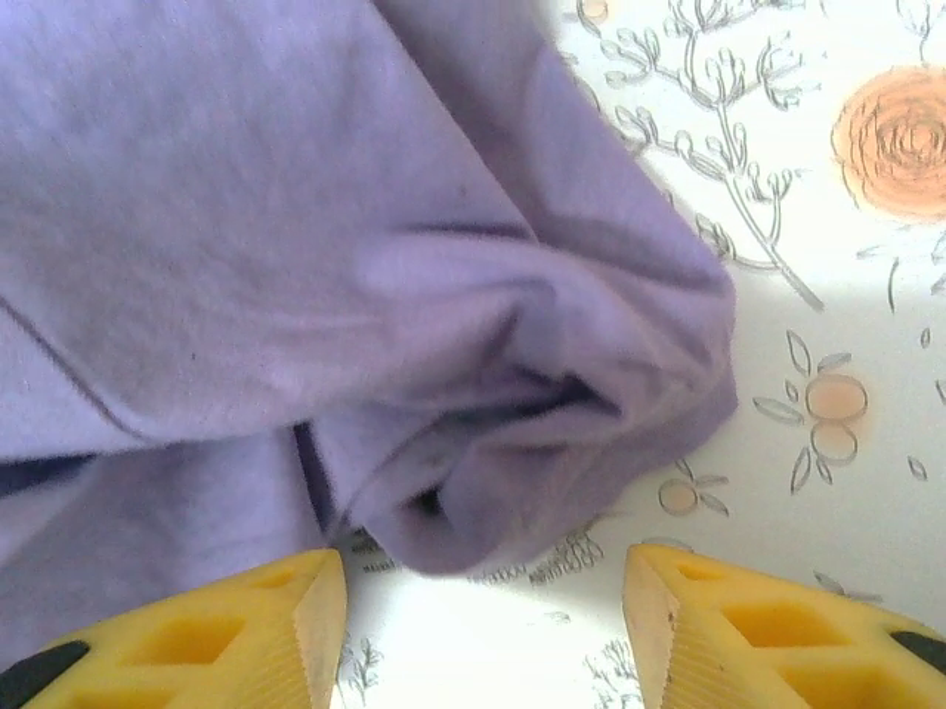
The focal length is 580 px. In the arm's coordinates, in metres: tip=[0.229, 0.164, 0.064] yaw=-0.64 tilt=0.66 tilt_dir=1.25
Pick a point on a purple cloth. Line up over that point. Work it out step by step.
Purple cloth: at (333, 251)
Spot straight below the gripper: (519, 545)
Error right in the picture ≈ -0.038 m
Error up in the picture ≈ 0.064 m
Picture right, in the arm's axes = (cos(yaw), sin(yaw)) = (cos(-0.64), sin(-0.64)) = (0.802, -0.597)
Picture up, in the arm's axes = (-sin(yaw), cos(yaw)) = (0.597, 0.802)
Move = error right * picture right + error up * picture up = -0.038 * (0.802, -0.597) + 0.064 * (0.597, 0.802) = (0.008, 0.074) m
New position = tip + move = (0.229, 0.164) + (0.008, 0.074) = (0.237, 0.238) m
Distance to move = sqrt(0.008^2 + 0.074^2) = 0.074 m
Lined up before the move (within 0.02 m)? 0.074 >= 0.02, so no
